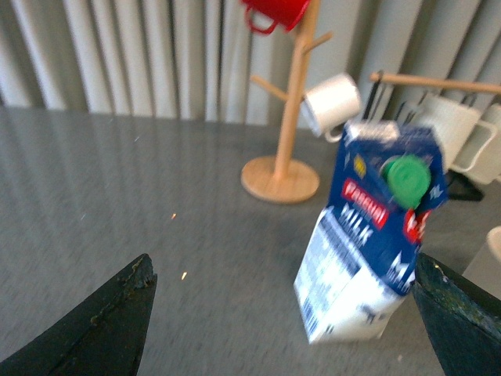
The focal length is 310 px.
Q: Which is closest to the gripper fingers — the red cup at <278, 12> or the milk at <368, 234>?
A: milk
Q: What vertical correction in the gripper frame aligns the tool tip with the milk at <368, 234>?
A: 0.078 m down
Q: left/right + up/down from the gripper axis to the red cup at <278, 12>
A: 0.023 m to the right and 0.071 m up
